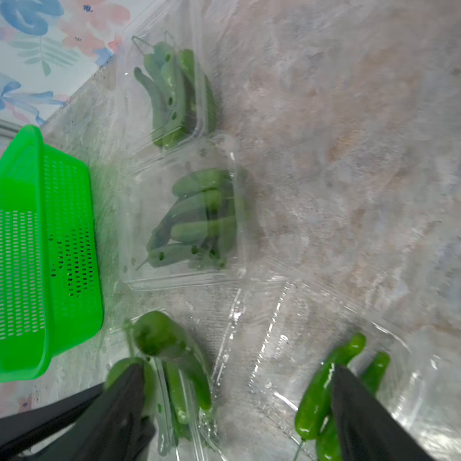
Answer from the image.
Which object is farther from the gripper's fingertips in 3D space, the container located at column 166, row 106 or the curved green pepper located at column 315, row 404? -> The container
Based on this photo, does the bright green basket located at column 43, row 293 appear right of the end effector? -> Nope
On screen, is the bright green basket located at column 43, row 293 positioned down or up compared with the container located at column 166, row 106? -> Down
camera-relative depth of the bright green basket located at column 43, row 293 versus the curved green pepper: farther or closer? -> Farther
